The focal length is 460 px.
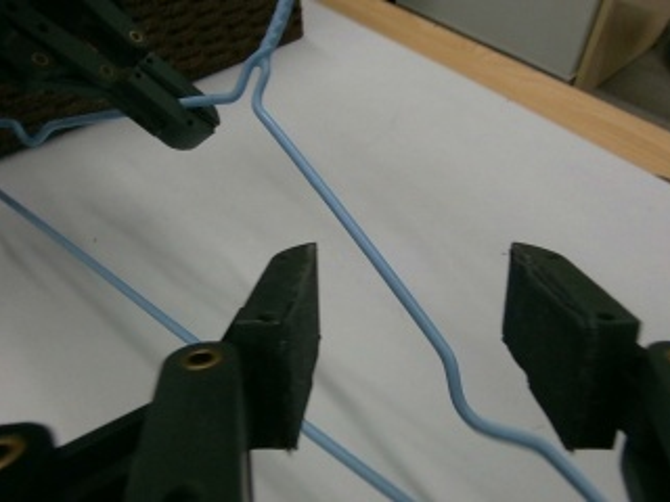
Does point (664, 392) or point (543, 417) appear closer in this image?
point (664, 392)

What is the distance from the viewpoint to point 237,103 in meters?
0.412

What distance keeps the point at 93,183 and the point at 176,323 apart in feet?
0.503

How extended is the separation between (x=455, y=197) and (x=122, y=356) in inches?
9.11

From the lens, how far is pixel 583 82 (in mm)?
1316

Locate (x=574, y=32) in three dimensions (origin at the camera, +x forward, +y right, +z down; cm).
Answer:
(124.9, 69.1, -63.2)

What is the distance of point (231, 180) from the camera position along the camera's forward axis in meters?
0.346

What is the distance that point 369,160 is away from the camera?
0.351 meters

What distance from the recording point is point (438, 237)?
297mm

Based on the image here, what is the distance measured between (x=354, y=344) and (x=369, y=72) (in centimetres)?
28.9

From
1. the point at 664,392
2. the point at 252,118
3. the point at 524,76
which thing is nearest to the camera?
the point at 664,392

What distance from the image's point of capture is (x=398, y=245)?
294 mm

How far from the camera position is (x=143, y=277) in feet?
0.966

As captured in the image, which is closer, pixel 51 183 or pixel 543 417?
pixel 543 417

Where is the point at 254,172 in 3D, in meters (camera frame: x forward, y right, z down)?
(0.350, -0.060, -0.059)

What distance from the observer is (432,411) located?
0.224 metres

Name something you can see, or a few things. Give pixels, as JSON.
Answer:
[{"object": "sloping wire", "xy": [350, 222]}]

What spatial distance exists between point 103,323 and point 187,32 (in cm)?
26.6
